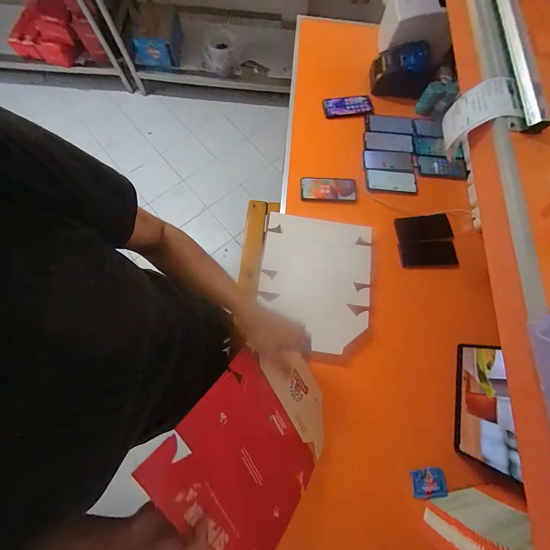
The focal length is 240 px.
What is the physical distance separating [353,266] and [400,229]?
0.745ft

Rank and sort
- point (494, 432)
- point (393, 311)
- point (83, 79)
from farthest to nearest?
point (83, 79), point (393, 311), point (494, 432)

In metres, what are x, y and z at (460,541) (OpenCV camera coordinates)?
(0.354, 0.509, 0.452)

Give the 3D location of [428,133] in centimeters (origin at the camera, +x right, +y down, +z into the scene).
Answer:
(51.5, -47.4, 79.6)

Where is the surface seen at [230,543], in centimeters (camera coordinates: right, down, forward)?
(-6.5, 39.3, 34.6)

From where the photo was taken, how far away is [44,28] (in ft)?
5.148

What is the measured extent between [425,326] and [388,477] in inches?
17.25

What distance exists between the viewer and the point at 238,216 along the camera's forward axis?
1616 millimetres

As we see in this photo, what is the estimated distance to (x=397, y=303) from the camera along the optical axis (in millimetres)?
804

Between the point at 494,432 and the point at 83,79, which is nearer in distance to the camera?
the point at 494,432

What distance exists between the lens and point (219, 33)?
5.730 ft

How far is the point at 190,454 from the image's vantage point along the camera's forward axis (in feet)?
1.075

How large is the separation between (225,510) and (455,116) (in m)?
0.786

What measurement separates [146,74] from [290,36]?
1145 mm

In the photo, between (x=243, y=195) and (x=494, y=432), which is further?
(x=243, y=195)

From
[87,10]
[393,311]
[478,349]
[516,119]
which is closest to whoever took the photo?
[516,119]

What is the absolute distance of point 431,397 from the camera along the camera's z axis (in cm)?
71.2

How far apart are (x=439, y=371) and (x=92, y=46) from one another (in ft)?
9.077

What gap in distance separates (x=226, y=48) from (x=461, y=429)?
2346 mm

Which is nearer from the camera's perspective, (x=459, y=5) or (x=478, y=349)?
(x=478, y=349)

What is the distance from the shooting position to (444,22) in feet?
2.528

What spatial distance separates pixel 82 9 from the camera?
4.853ft

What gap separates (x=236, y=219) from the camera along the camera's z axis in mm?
1614
